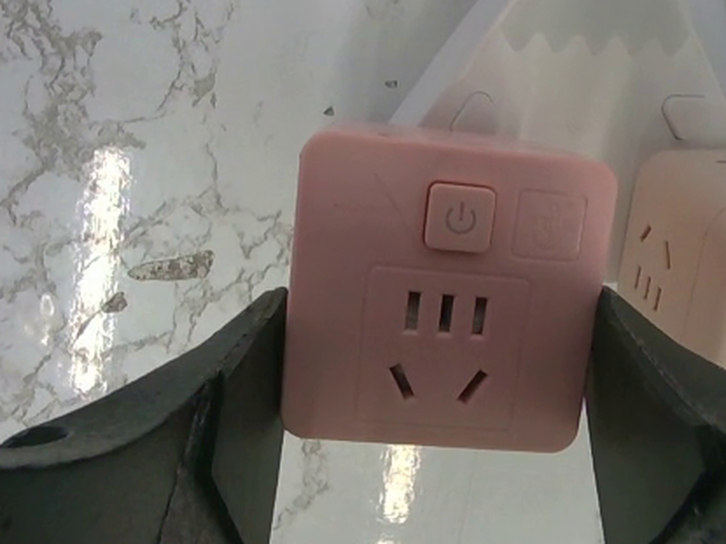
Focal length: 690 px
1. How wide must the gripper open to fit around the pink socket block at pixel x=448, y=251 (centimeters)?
5.7 cm
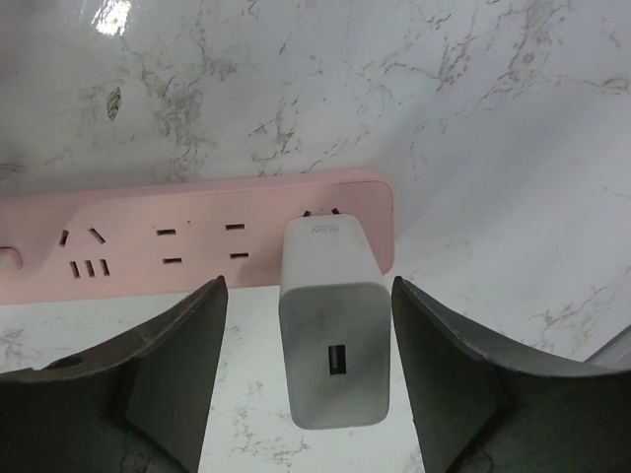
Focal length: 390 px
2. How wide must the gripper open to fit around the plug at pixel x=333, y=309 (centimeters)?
3.1 cm
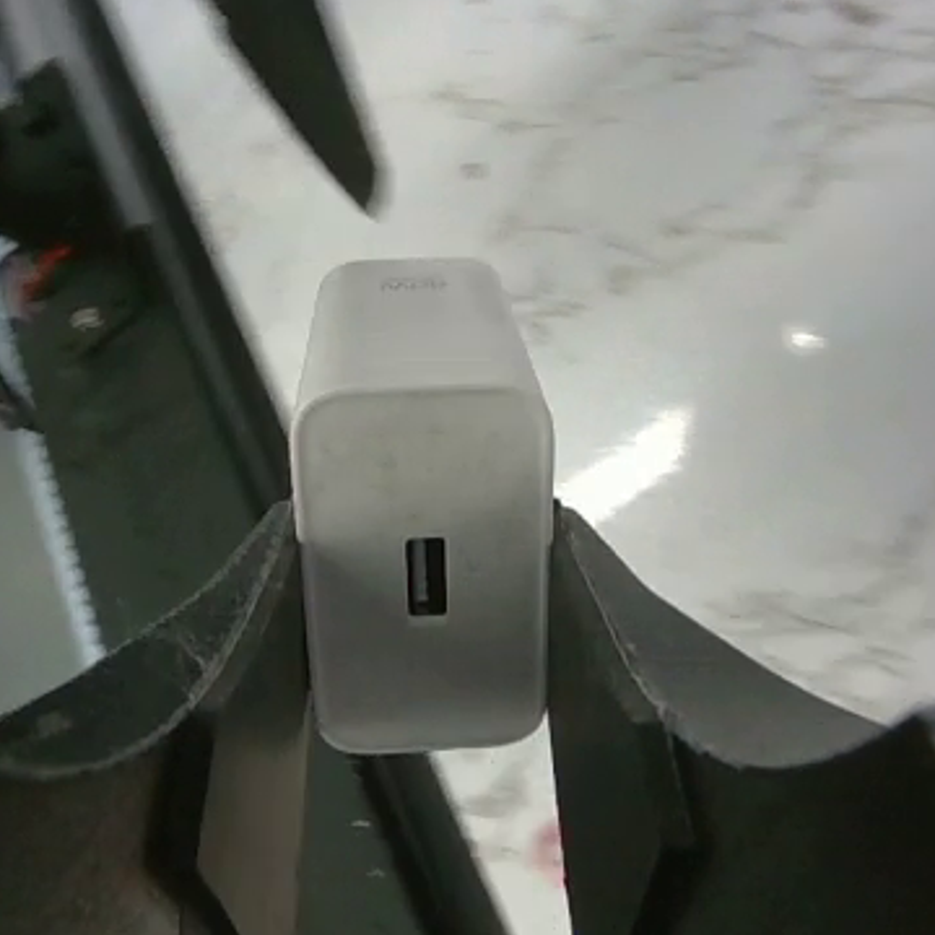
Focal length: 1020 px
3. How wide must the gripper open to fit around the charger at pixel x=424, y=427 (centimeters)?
3.2 cm
